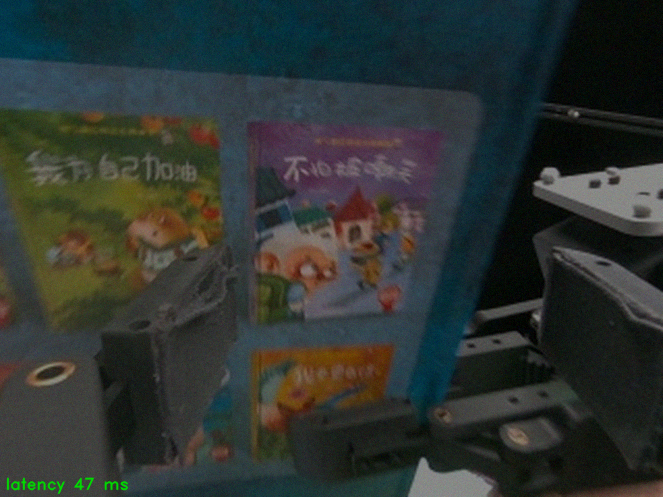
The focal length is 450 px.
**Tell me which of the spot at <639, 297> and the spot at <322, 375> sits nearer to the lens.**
The spot at <639, 297>

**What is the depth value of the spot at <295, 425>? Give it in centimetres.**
Roughly 14.7 cm

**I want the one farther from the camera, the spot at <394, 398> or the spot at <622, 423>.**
The spot at <394, 398>

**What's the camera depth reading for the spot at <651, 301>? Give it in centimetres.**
Roughly 9.2 cm

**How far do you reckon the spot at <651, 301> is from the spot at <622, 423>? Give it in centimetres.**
Roughly 3.0 cm

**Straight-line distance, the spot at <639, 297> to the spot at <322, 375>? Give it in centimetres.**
Roughly 9.4 cm

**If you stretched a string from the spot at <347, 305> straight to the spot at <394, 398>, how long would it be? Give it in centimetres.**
Roughly 3.9 cm

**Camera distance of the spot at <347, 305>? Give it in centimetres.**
Roughly 14.1 cm

